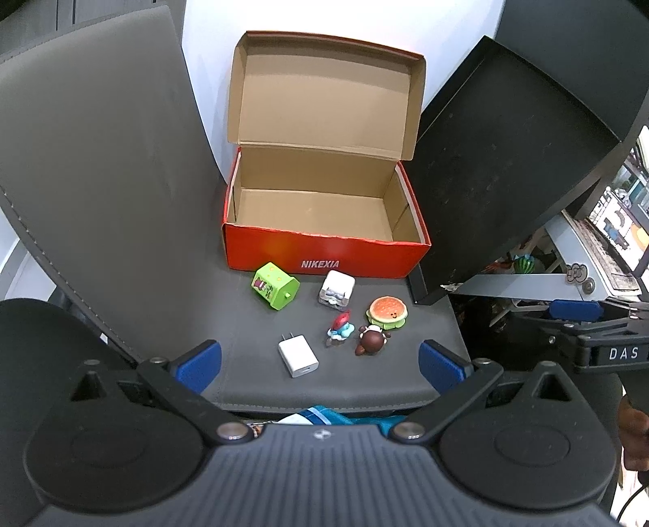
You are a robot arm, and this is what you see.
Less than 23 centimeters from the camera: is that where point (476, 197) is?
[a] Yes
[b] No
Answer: b
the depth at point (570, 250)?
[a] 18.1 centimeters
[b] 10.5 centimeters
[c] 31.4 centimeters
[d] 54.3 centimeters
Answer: c
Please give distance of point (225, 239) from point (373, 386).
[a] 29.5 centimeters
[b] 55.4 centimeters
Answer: a
